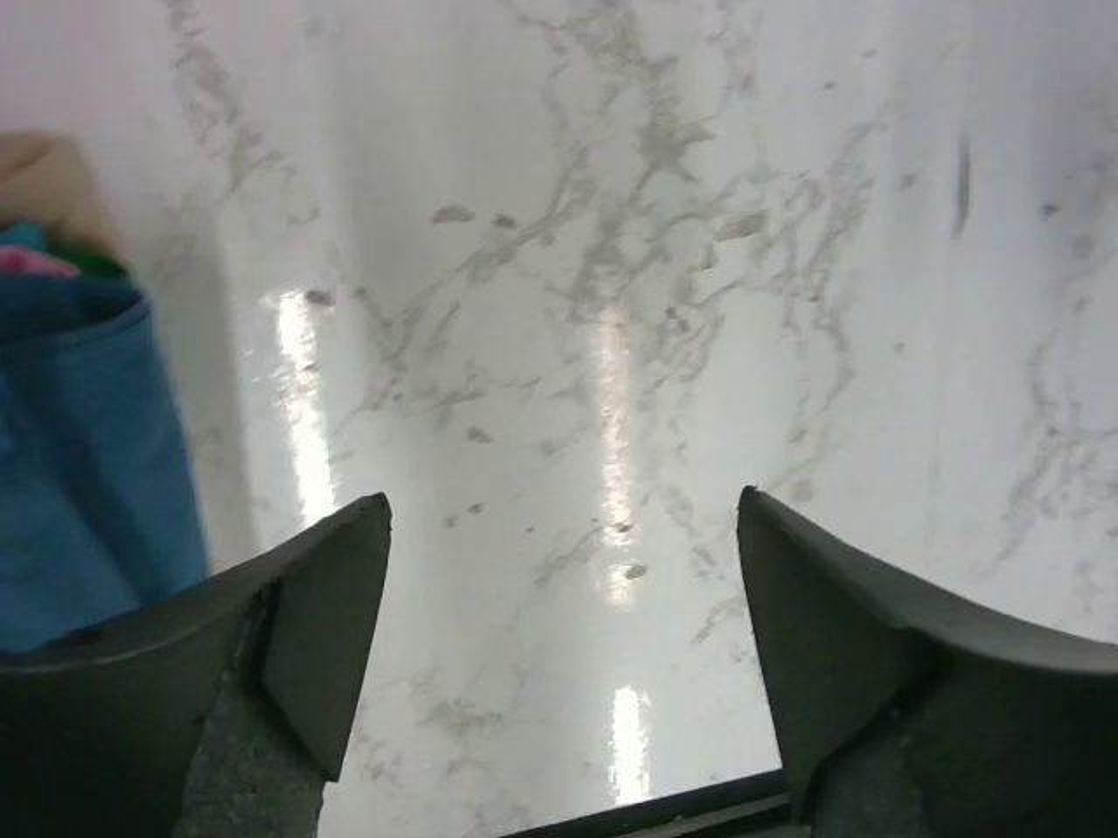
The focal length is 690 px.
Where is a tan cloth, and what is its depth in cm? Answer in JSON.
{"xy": [44, 178], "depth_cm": 23.4}
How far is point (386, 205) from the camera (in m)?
0.267
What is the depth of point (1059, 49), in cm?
31.9
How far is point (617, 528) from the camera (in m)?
0.325
